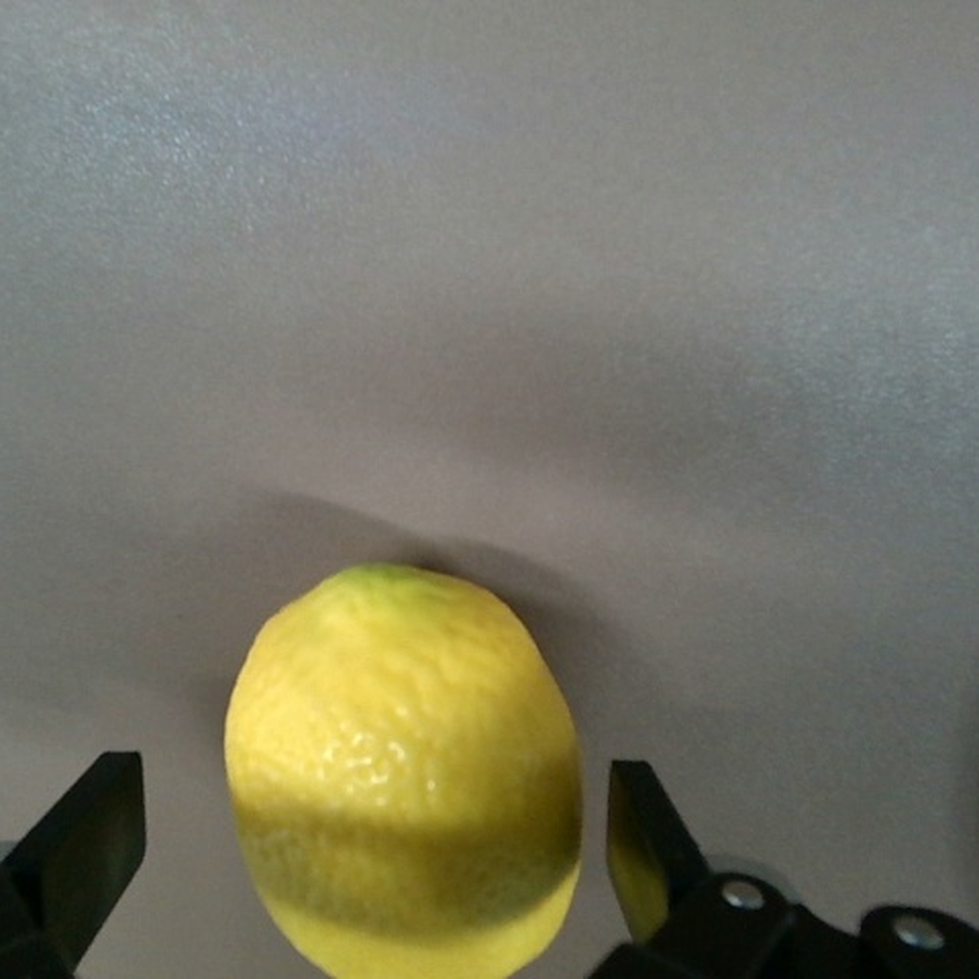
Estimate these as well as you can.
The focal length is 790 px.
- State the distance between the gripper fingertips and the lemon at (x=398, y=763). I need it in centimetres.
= 5
